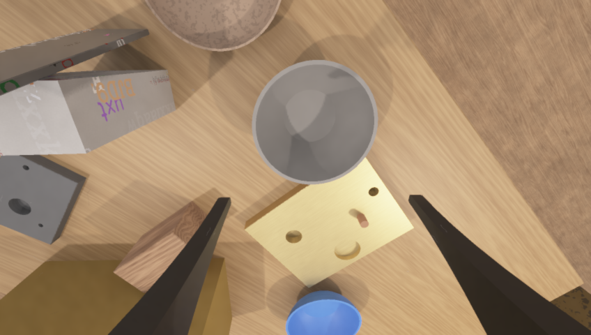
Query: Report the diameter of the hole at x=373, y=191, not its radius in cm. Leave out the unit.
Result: 1.2
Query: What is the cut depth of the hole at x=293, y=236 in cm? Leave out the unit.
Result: 1.1
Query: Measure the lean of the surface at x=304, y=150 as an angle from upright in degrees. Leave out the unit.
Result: 37
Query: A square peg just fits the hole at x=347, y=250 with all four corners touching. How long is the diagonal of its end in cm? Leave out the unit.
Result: 3.3
